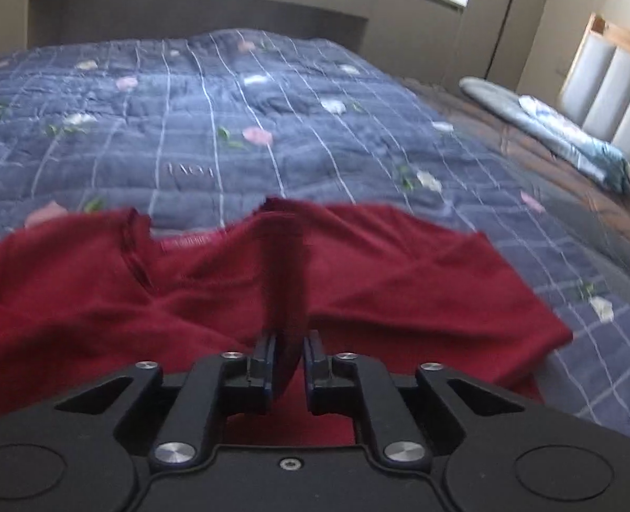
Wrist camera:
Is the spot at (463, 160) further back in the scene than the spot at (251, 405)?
yes
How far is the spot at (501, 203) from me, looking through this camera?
46 cm
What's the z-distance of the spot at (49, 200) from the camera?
29 cm
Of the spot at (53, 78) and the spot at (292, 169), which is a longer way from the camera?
the spot at (53, 78)
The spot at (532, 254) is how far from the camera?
38 cm
